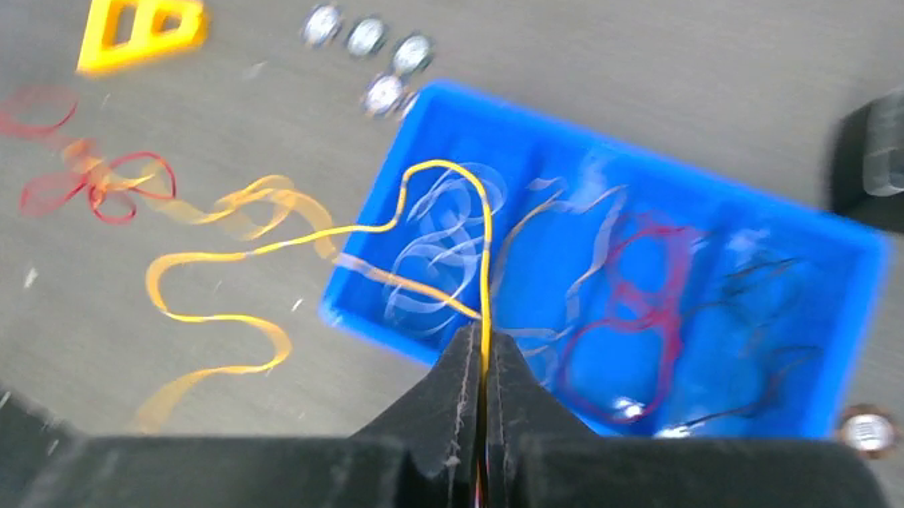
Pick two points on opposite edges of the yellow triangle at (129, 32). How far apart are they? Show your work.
True span ≈ 11.3 cm
Endpoints: (88, 22), (194, 49)
Apparent span = √((194 − 88)² + (49 − 22)²) = 109 px
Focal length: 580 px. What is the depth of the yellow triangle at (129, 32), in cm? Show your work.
Distance from the camera = focal length × true span ÷ apparent span = 580 × 11.3 ÷ 109 = 60.1 cm
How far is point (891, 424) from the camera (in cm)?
43.8
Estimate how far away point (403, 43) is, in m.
0.549
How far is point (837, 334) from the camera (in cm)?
37.9
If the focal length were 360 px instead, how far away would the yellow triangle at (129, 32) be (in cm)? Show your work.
Distance from the camera = focal length × true span ÷ apparent span = 360 × 11.3 ÷ 109 = 37.3 cm
